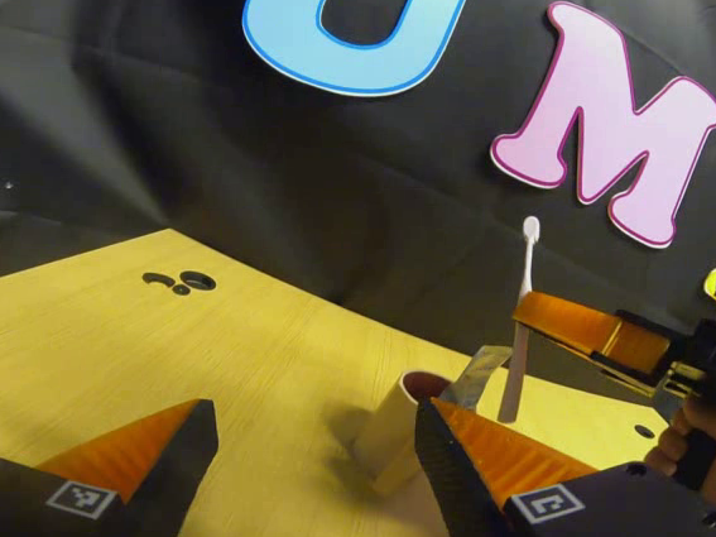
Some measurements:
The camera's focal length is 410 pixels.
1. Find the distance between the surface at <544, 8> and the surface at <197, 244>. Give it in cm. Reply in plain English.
The segment joining the surface at <544, 8> and the surface at <197, 244> has a length of 68.2 centimetres.
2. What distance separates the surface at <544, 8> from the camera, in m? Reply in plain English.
From where the picture was taken, the surface at <544, 8> is about 0.403 metres away.
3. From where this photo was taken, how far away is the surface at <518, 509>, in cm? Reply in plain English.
The depth of the surface at <518, 509> is 7.1 centimetres.
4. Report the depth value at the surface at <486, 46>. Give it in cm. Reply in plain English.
From where the picture was taken, the surface at <486, 46> is about 43.5 centimetres away.
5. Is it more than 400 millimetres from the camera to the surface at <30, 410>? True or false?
False
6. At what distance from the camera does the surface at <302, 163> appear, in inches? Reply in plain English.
Seen from the camera, the surface at <302, 163> lies at a depth of 21.4 inches.
